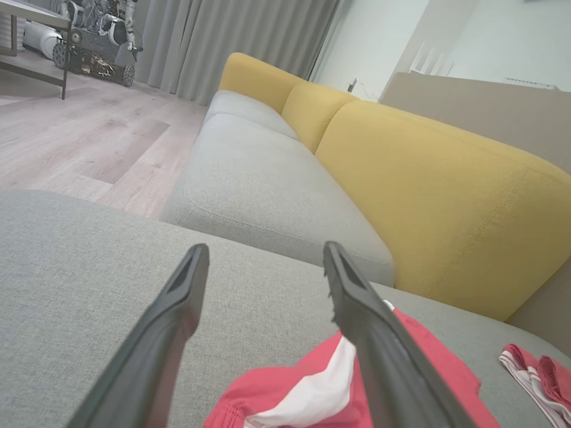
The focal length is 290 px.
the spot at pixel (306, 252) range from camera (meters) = 0.6
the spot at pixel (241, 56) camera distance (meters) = 2.7
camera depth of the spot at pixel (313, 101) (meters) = 1.9
